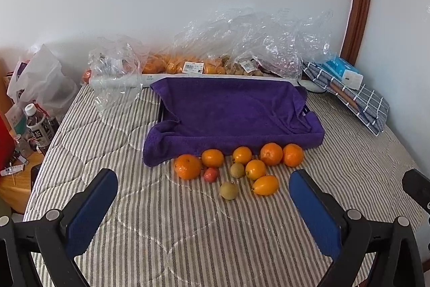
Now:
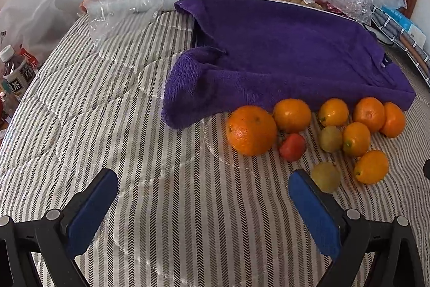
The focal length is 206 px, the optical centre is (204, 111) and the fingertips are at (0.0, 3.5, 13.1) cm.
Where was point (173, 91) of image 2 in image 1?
[147, 147]
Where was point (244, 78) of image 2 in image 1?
[184, 140]
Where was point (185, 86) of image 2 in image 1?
[153, 145]
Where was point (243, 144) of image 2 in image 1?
[183, 173]
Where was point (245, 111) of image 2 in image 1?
[182, 157]
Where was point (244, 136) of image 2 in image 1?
[182, 169]
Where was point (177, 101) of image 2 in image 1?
[150, 152]
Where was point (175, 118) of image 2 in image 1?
[149, 161]
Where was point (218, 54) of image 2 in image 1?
[174, 123]
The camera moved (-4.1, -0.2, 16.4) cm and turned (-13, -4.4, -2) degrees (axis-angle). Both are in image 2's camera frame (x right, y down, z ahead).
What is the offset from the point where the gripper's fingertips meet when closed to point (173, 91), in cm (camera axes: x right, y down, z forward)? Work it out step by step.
Match in image 1: (147, 147)
Lens distortion: small
With the camera's turn undone = (147, 147) rotated by (13, 4.4, 2) degrees = (164, 98)
Disparity in x = 164 − 173 = -9 px, too small to triangulate
Depth by eye ≈ 16.5 cm
Right of the camera = (x − centre x) × depth ÷ focal length = (173 − 204) × 16.5 ÷ 206 = -2.5 cm
Down from the camera = (y − centre y) × depth ÷ focal length = (91 − 111) × 16.5 ÷ 206 = -1.6 cm
From the fingertips = (right, down, depth) − fingertips = (-2.5, -1.6, 16.5) − (0.0, 3.5, 13.1) = (-2.5, -5.1, 3.4) cm
Between the fingers? no
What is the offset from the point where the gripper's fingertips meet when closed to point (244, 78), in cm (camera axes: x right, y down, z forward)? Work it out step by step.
Match in image 1: (184, 140)
Lens distortion: small
With the camera's turn undone = (184, 140) rotated by (13, 4.4, 2) degrees = (200, 93)
Disparity in x = 200 − 244 = -44 px
Pixels from centre = 200 − 204 = -4 px
Depth = (focal length × move right − pixels from centre × move ahead) ÷ disparity = (206 × (-4.1) − (-4) × 16.4) ÷ (-44) = (-844.6 − (-65.6)) ÷ (-44) = -779 ÷ (-44) = 17.7 cm
Right of the camera = (x − centre x) × depth ÷ focal length = (244 − 204) × 17.7 ÷ 206 = 3.4 cm
Down from the camera = (y − centre y) × depth ÷ focal length = (78 − 111) × 17.7 ÷ 206 = -2.8 cm
From the fingertips = (right, down, depth) − fingertips = (3.4, -2.8, 17.7) − (0.0, 3.5, 13.1) = (3.4, -6.3, 4.6) cm
Between the fingers? no
